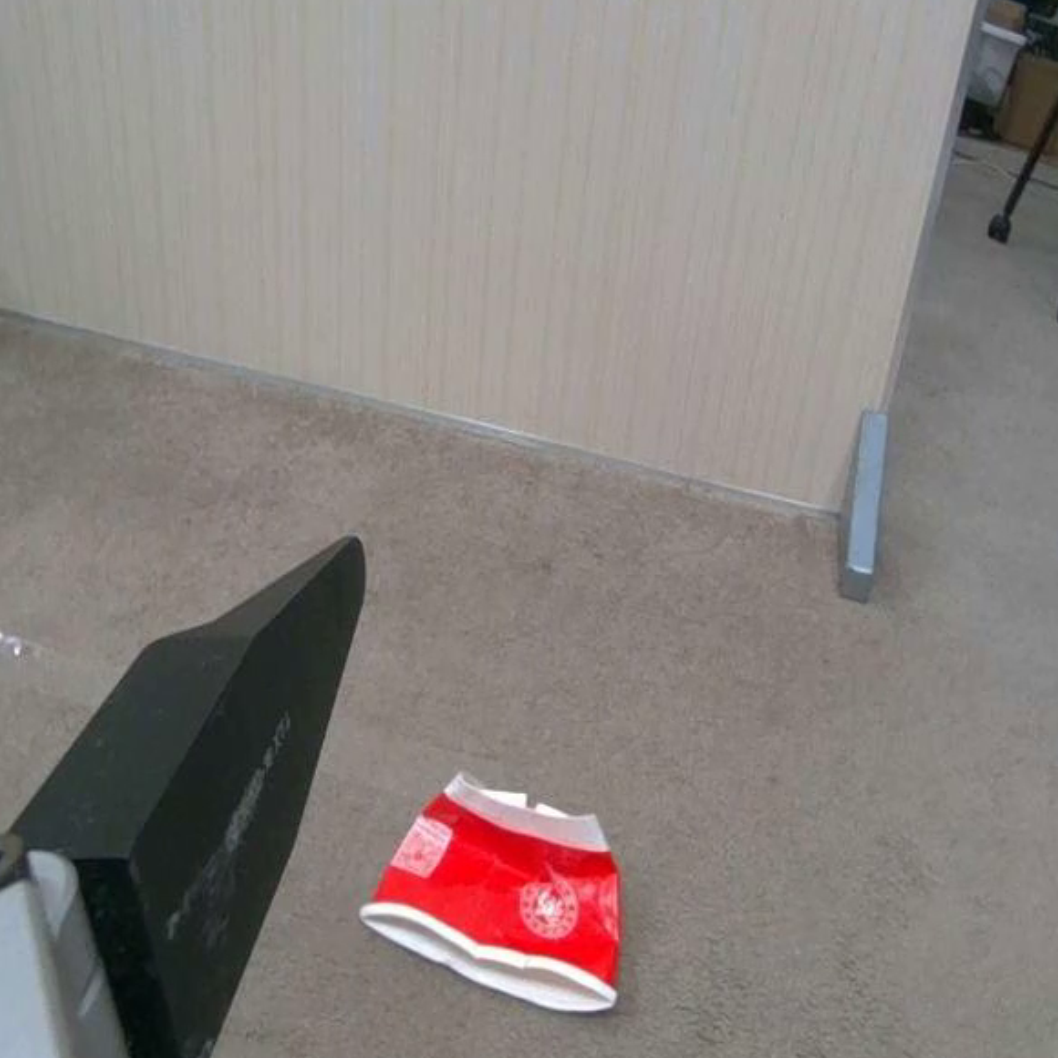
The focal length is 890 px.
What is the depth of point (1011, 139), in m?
3.357
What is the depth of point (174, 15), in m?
0.882
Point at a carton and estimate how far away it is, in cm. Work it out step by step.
Location: (504, 894)
Edges: (396, 849), (621, 932)
Size in pixels = √((621 - 396)² + (932 - 849)²) = 240 px
True size ≈ 15.6 cm
Distance = focal length · true size / size in pixels = 890 · 15.6 / 240 = 57.9 cm
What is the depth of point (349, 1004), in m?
0.529
